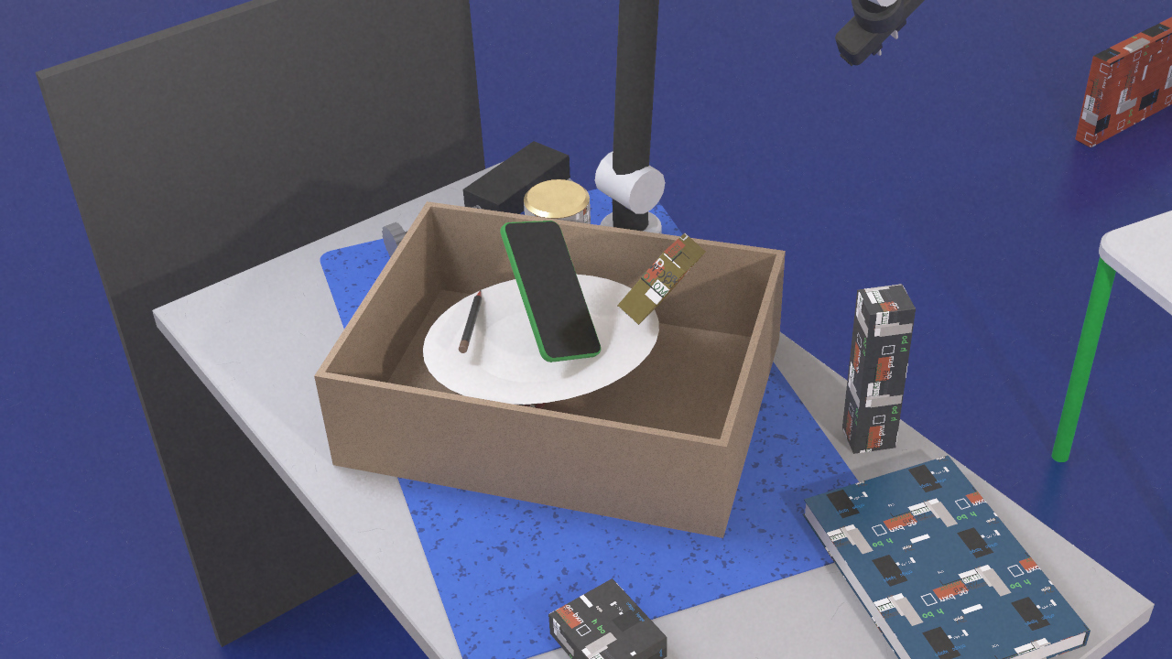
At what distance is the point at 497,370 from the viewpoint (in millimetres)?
1423

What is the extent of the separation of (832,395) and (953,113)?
203.1 centimetres

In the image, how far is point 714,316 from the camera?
61.13 inches

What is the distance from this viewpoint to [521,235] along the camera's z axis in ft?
4.680

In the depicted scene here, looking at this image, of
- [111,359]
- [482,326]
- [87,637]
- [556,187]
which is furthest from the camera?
[111,359]

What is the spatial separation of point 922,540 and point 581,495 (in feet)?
1.045

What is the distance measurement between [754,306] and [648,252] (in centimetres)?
12.8

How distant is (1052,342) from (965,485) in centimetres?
144.7

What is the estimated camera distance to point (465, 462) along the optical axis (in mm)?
1372

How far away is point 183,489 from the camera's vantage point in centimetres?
199.6

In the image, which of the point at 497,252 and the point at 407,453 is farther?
the point at 497,252

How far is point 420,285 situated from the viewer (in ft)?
5.163

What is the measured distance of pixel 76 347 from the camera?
9.138 feet

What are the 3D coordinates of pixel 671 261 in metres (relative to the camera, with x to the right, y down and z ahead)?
(0.084, -0.067, 1.386)

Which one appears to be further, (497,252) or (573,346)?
(497,252)

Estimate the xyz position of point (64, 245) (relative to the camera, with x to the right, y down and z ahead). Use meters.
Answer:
(-1.120, -0.180, 3.051)

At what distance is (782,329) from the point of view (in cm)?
274.9

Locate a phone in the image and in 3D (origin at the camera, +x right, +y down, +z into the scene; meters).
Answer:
(550, 290), at (-0.035, -0.039, 1.419)
